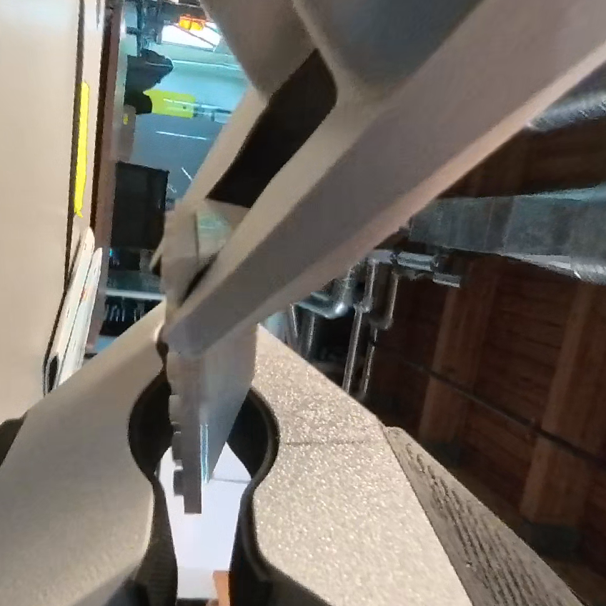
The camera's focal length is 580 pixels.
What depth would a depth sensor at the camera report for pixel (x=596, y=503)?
About 11.1 feet from the camera.
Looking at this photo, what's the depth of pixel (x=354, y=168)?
Roughly 0.2 feet from the viewpoint.
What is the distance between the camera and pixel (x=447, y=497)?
Maybe 0.3 feet.
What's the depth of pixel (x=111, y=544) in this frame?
About 0.2 feet from the camera.
